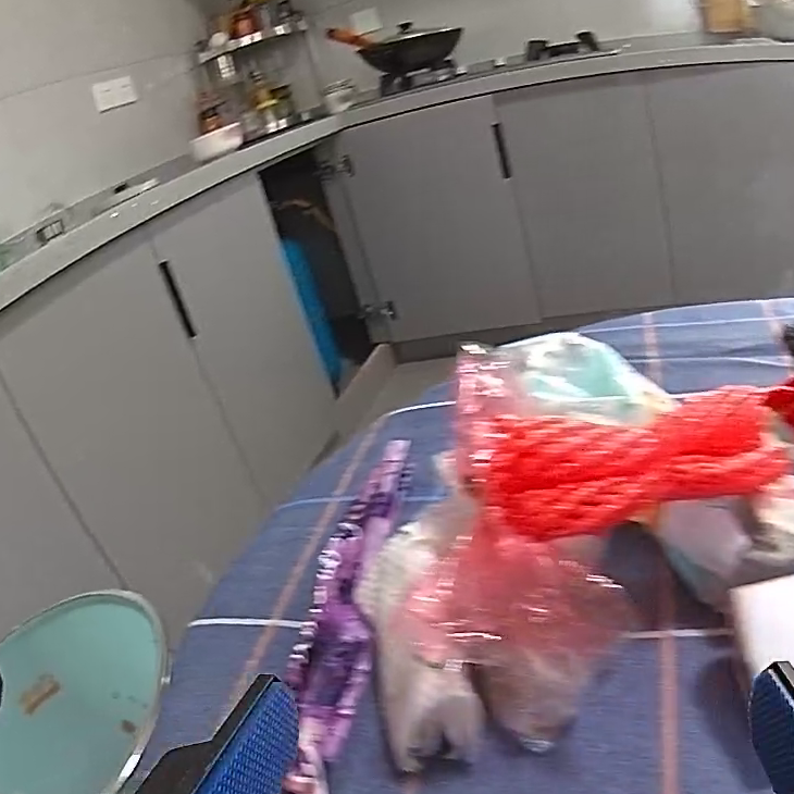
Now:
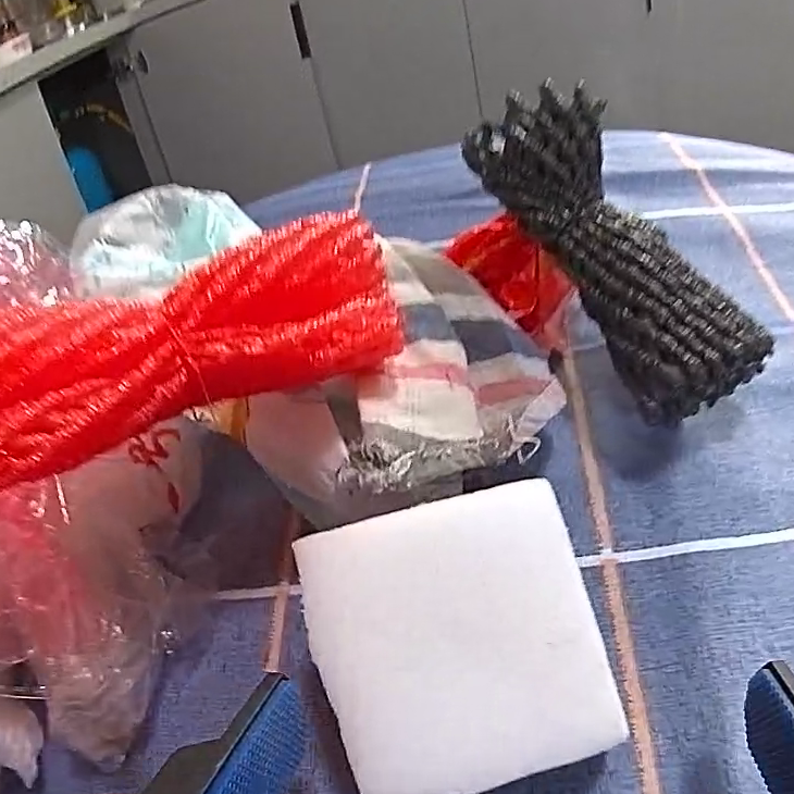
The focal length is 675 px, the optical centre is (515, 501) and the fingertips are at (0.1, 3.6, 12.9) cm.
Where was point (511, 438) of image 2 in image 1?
out of view
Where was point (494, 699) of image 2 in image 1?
out of view
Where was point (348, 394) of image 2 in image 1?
[743, 504]
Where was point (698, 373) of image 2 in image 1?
out of view
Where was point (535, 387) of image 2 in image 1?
out of view
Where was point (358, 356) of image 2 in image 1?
[763, 481]
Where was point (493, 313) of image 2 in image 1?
out of view
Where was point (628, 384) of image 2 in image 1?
out of view
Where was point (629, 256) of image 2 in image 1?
out of view
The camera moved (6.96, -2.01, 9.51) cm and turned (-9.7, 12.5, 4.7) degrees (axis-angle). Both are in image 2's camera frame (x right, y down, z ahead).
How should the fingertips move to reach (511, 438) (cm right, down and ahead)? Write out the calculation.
In image 1: out of view, so can't triangulate
Depth: about 17.1 cm
Right of the camera = (x - centre x) * depth / focal length = (511 - 515) * 17.1 / 675 = -0.1 cm
Down from the camera = (y - centre y) * depth / focal length = (438 - 501) * 17.1 / 675 = -1.6 cm
Offset = (right, down, depth) - fingertips = (-0.1, -1.6, 17.1) - (0.1, 3.6, 12.9) = (-0.2, -5.2, 4.2) cm
If I closed now, would that point be between the fingertips? no
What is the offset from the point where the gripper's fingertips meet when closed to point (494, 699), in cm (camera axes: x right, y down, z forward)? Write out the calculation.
In image 1: out of view, so can't triangulate
Depth: about 11.9 cm
Right of the camera = (x - centre x) * depth / focal length = (494 - 515) * 11.9 / 675 = -0.4 cm
Down from the camera = (y - centre y) * depth / focal length = (699 - 501) * 11.9 / 675 = 3.5 cm
Offset = (right, down, depth) - fingertips = (-0.4, 3.5, 11.9) - (0.1, 3.6, 12.9) = (-0.5, -0.1, -1.0) cm
If I closed now, would that point be between the fingertips? yes
